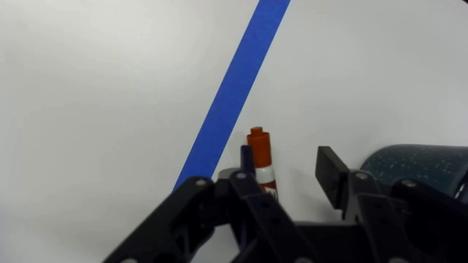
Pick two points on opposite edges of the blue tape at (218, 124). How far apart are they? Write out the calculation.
True span ≈ 2.3 cm
Opposite edges: (219, 88), (245, 100)
Apparent span = √((245 − 219)² + (100 − 88)²) = 29 px
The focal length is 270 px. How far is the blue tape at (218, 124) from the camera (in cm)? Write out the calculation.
Distance from the camera = focal length × true span / apparent span = 270 × 2.3 / 29 = 21.4 cm
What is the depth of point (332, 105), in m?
0.23
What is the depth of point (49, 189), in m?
0.19
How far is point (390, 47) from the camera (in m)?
0.24
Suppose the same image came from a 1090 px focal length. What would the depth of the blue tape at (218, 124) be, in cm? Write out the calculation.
Distance from the camera = focal length × true span / apparent span = 1090 × 2.3 / 29 = 86.4 cm
